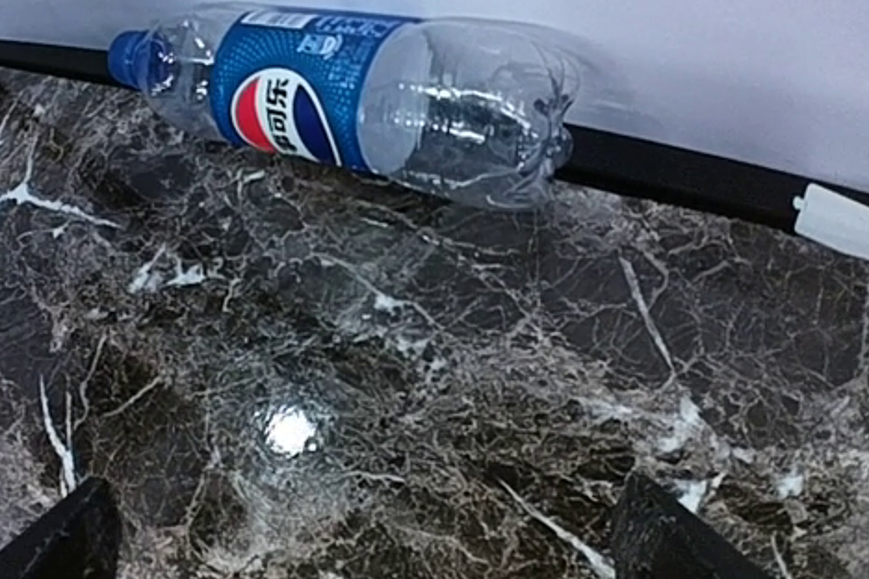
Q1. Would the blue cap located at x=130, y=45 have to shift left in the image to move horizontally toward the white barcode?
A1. no

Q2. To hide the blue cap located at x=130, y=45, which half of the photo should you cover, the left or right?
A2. left

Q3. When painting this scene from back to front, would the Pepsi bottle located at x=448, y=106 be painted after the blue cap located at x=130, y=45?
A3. yes

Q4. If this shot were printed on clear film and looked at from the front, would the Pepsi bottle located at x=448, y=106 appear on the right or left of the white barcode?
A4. right

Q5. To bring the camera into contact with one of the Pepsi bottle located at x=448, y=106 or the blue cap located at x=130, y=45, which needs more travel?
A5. the blue cap

